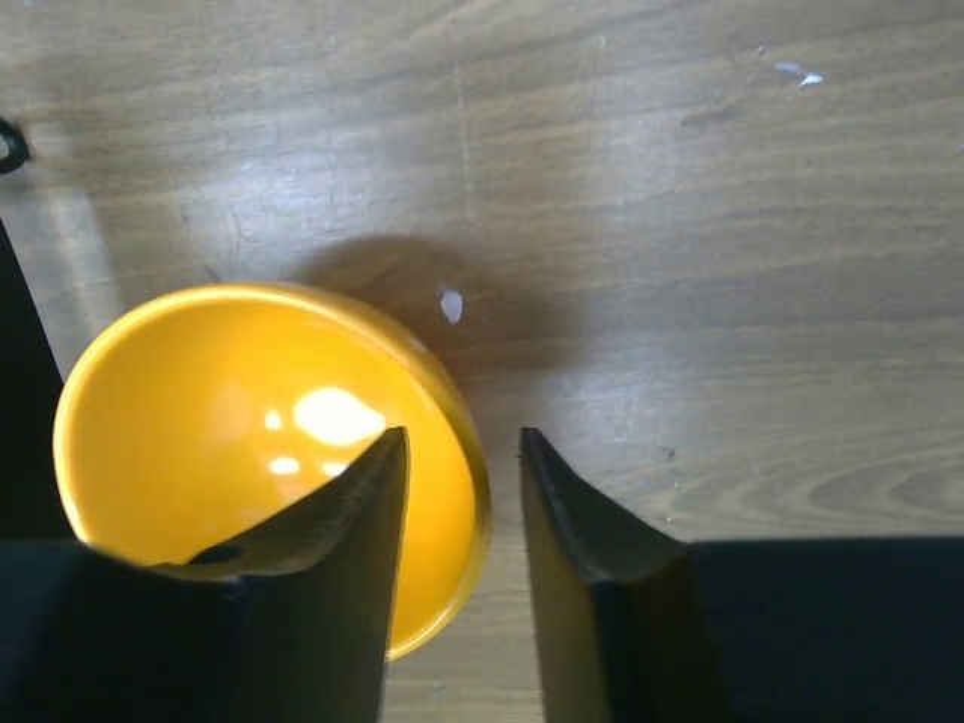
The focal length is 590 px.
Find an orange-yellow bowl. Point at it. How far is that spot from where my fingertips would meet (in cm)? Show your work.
Where the fingertips would meet: at (461, 443), depth ≈ 14.9 cm
Orange-yellow bowl: at (226, 398), depth ≈ 18.0 cm
Ahead = object depth − fingertip depth = 18.0 − 14.9 = 3.1 cm
Right of the fingertips ≈ -7.3 cm
Down from the fingertips ≈ -0.9 cm
Straight-line distance = √(ahead² + right² + down²) = √(3.1² + (-7.3)² + (-0.9)²) = 8.0 cm
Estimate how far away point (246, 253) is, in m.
0.19
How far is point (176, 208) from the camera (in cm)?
18.3
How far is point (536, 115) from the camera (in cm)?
16.6
